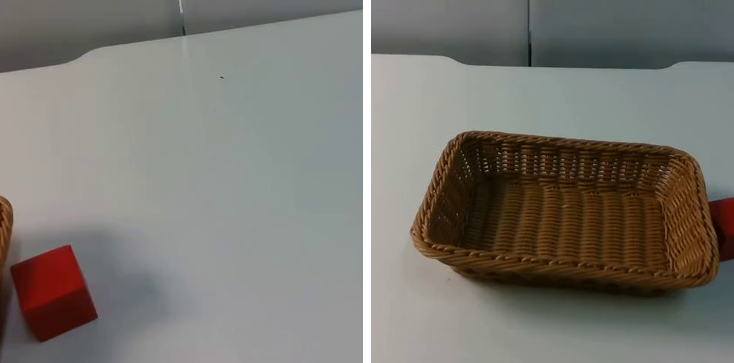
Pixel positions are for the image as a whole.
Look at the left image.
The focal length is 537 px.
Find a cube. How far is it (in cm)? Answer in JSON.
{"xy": [53, 291], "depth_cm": 41.9}
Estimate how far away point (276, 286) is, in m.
0.47
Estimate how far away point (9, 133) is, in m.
0.64
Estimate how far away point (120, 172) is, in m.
0.59
